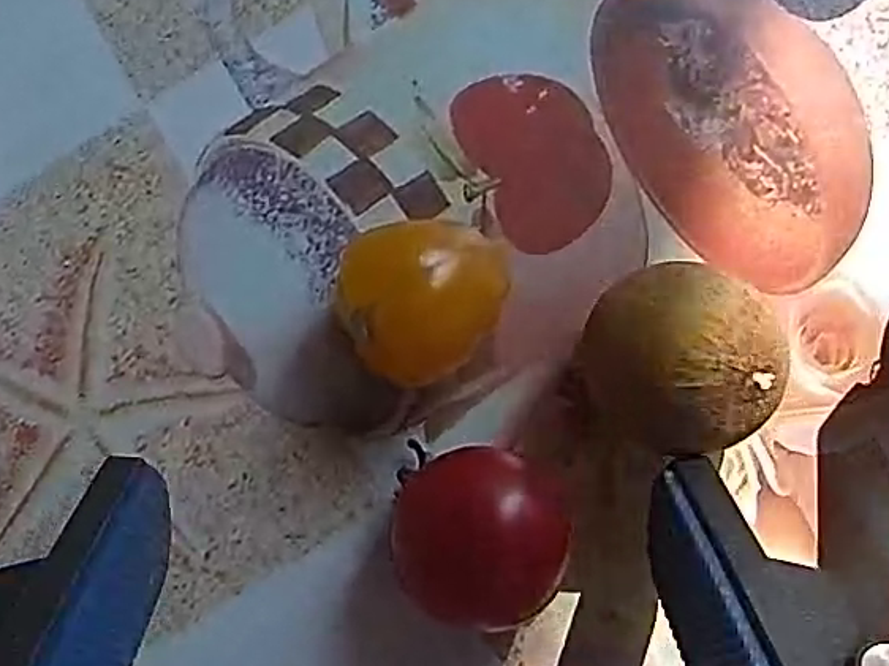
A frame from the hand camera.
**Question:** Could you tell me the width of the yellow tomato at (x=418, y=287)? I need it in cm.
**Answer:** 2.1 cm.

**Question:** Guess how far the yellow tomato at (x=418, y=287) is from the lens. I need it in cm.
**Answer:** 11.7 cm.

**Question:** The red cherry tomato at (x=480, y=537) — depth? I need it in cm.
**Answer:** 11.0 cm.

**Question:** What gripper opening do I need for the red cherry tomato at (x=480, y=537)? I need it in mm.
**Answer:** 22 mm.

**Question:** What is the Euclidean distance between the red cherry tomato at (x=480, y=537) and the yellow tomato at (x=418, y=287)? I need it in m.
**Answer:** 0.031 m.

